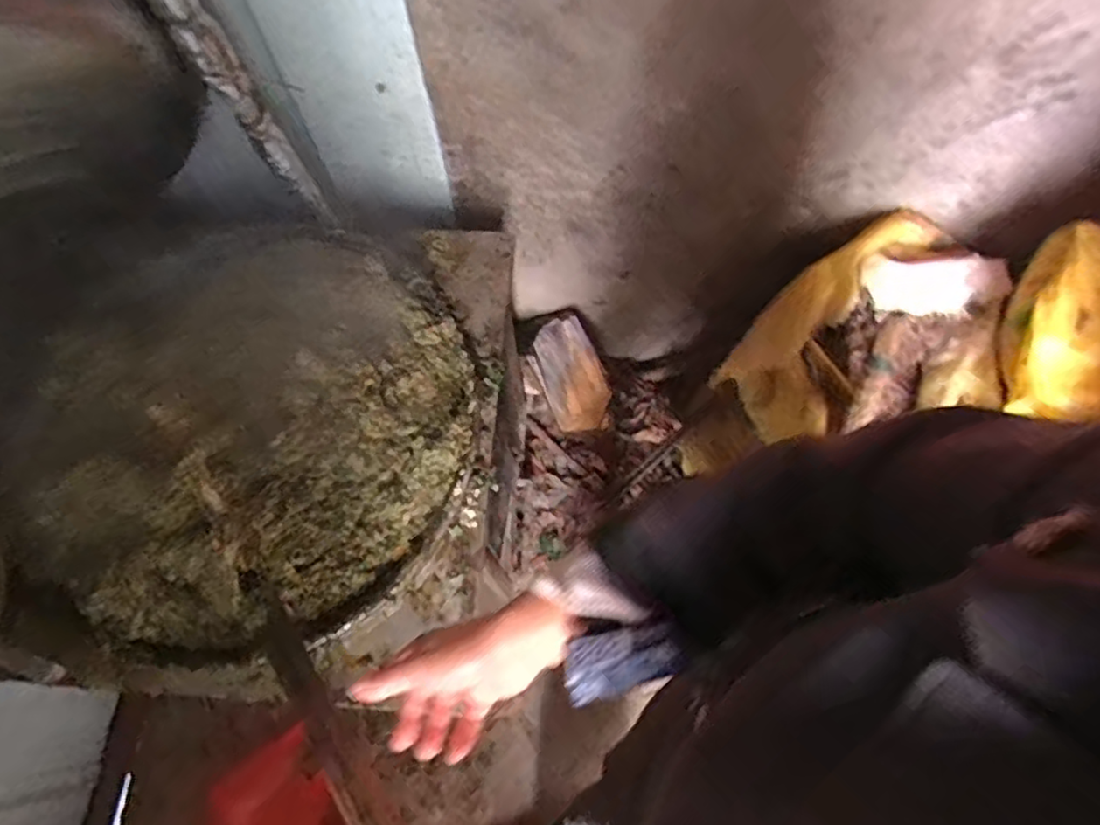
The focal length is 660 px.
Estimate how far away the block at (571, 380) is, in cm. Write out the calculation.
Edge pixels: (552, 318), (591, 431)
Physical size ≈ 23.8 cm
Apparent size = sqrt((591 - 552)^2 + (431 - 318)^2) = 120 px
Depth = focal length * physical size / apparent size = 660 * 23.8 / 120 = 130.9 cm
